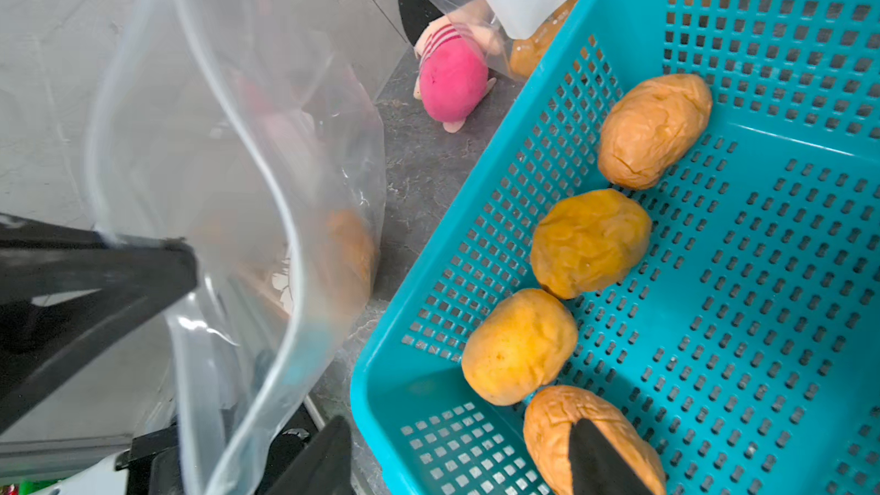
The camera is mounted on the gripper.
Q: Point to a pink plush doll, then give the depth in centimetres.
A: (452, 81), 38.1 cm
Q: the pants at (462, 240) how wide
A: I can't spot any pants.
